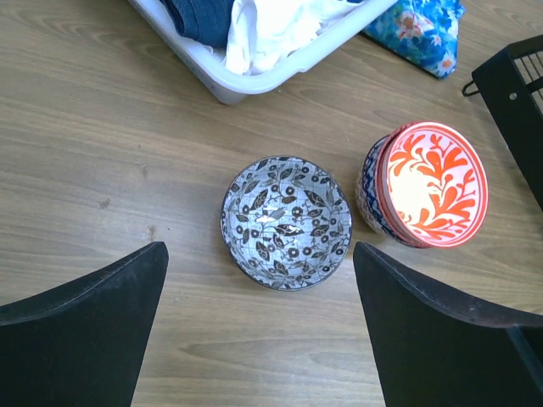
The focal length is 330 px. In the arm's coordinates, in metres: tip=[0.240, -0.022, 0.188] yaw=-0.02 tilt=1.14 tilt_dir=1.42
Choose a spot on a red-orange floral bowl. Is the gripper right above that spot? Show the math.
Red-orange floral bowl: pixel (433, 182)
Spot straight below the gripper: (215, 270)
Error right in the picture: about 0.212 m
Error up in the picture: about 0.088 m
Picture right, in the arm's axes = (cos(yaw), sin(yaw)) = (cos(-0.02), sin(-0.02)) = (1.000, -0.020)
Picture up, in the arm's axes = (-sin(yaw), cos(yaw)) = (0.020, 1.000)
Move = error right * picture right + error up * picture up = 0.212 * (1.000, -0.020) + 0.088 * (0.020, 1.000) = (0.214, 0.084) m
New position = tip + move = (0.240, -0.022) + (0.214, 0.084) = (0.454, 0.062) m
Length of the move = sqrt(0.214^2 + 0.084^2) = 0.230 m
Lined up (within 0.02 m)? 0.230 >= 0.02, so no
